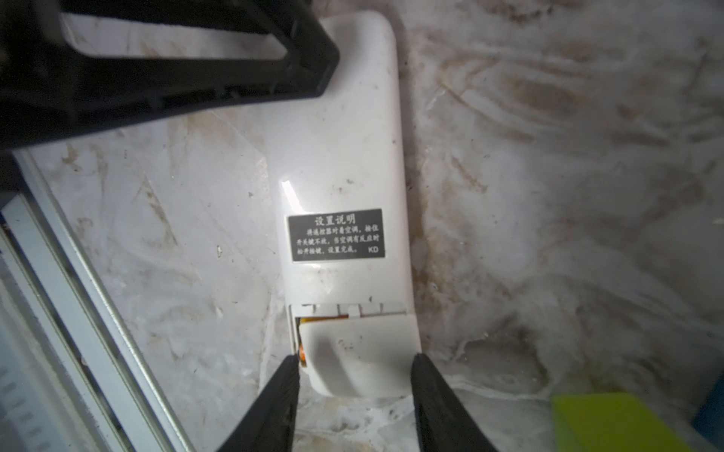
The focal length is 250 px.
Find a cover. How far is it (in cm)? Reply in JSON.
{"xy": [364, 345], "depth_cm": 10.0}
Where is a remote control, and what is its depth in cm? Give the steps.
Position in the image: (345, 156)
Edges: (275, 213), (406, 202)
Size in pixels = √((406 - 275)² + (213 - 202)²) = 131 px
True size ≈ 5.1 cm
Distance = focal length × true size / size in pixels = 250 × 5.1 / 131 = 9.7 cm
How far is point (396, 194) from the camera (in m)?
0.092
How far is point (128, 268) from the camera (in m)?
0.142
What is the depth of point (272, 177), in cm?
10.0
